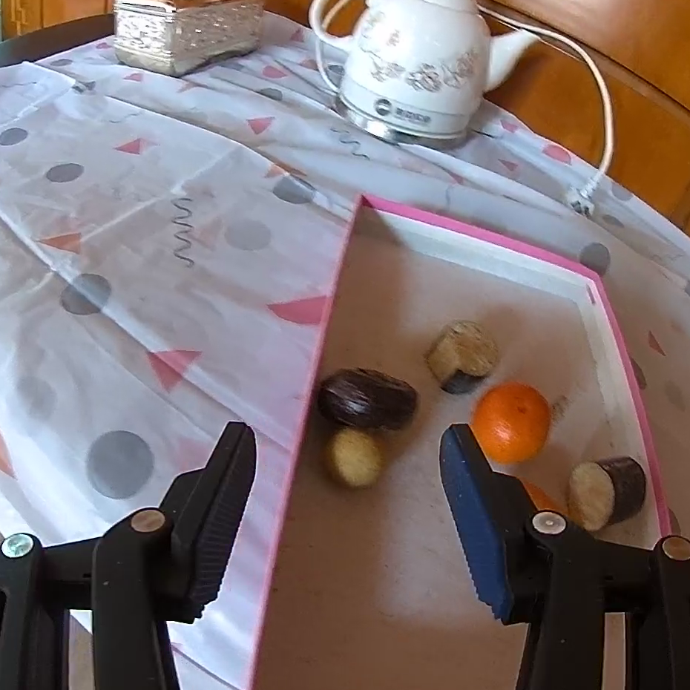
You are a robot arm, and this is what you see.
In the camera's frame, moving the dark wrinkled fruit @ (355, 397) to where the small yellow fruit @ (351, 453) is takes 0.1 in to the left, 0.9 in down and 0.2 in back.
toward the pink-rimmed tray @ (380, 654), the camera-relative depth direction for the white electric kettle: closer
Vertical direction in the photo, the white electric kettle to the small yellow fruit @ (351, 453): down.
